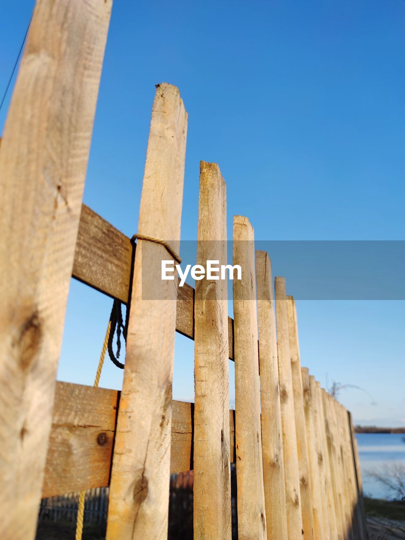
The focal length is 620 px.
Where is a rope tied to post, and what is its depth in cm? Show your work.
Pixel: (161, 243)
Opposite edges: (134, 234), (181, 259)
Size in pixels = sqrt((181 - 134)^2 + (259 - 234)^2) = 53 px
Physical size ≈ 10.0 cm
Distance = focal length * physical size / size in pixels = 620 * 10.0 / 53 = 117.0 cm
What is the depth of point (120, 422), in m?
1.034
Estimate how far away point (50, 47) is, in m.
0.914
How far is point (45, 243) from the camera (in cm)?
87.0
